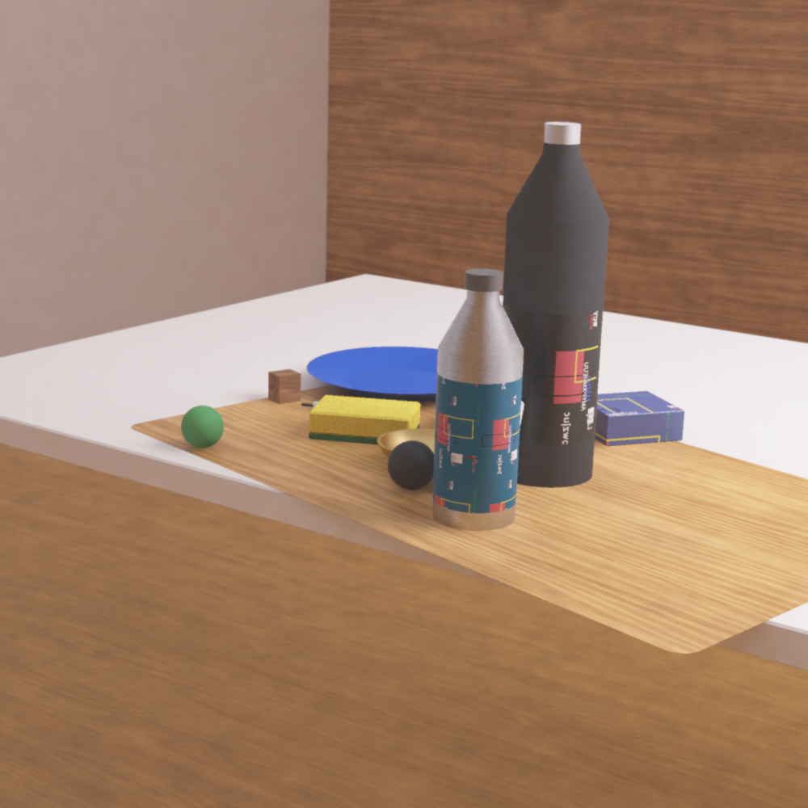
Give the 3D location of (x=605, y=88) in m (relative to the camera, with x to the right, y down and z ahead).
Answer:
(0.633, -0.990, 4.639)

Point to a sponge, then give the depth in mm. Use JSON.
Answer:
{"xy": [360, 418], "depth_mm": 1400}

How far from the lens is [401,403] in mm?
1443

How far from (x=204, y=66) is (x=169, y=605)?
252.8 centimetres

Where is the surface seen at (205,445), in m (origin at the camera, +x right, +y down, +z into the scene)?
(-0.184, 0.038, 1.368)

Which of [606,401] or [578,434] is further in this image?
[606,401]

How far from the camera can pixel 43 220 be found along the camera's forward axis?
4.26 metres

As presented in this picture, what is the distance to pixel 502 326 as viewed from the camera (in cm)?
115.9

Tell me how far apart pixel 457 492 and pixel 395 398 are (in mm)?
372

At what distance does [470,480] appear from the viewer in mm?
1175

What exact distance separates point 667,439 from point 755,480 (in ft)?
0.42

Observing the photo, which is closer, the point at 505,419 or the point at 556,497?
the point at 505,419

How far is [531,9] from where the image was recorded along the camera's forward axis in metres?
4.73

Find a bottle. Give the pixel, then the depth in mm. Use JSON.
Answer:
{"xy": [477, 412], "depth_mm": 1160}

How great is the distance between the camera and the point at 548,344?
1261 mm

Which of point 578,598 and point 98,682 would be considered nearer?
point 578,598

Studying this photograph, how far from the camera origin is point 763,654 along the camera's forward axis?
1.04m

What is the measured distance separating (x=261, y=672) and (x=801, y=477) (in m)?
1.25

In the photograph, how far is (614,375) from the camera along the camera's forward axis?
1.69 meters
